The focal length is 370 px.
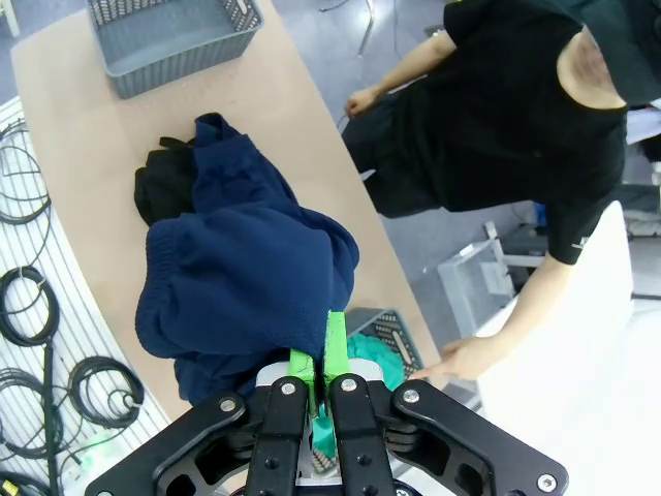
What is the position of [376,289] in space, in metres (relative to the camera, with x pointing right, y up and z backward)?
(0.103, -0.072, -0.820)

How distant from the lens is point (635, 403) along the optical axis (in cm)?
118.2

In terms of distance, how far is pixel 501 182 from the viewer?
0.703 m

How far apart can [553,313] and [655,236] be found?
7.734 feet

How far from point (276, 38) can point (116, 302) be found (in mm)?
639

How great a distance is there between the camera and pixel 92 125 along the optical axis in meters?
0.585

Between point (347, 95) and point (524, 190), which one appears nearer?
point (524, 190)

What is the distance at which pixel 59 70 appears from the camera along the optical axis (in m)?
0.547

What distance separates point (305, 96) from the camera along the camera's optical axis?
758 mm

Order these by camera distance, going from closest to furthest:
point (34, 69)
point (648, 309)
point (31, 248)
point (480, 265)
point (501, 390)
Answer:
point (34, 69) → point (31, 248) → point (501, 390) → point (648, 309) → point (480, 265)

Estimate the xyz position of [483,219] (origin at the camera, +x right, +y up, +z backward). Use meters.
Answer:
(0.943, 0.229, -2.168)

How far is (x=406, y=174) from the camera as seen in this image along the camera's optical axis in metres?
0.887

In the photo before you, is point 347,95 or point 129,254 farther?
point 347,95

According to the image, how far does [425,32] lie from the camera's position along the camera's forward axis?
1989 mm

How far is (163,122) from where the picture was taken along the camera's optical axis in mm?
643

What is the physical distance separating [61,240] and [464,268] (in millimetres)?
1967

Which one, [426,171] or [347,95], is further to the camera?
[347,95]

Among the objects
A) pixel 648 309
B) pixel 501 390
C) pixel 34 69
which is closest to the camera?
pixel 34 69

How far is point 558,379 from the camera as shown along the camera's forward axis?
1.126 metres

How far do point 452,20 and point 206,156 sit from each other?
1.817 feet

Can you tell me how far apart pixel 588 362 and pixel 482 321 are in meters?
0.910

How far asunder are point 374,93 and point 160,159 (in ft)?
1.994

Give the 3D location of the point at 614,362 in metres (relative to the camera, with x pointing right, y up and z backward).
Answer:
(1.325, -0.490, -1.347)
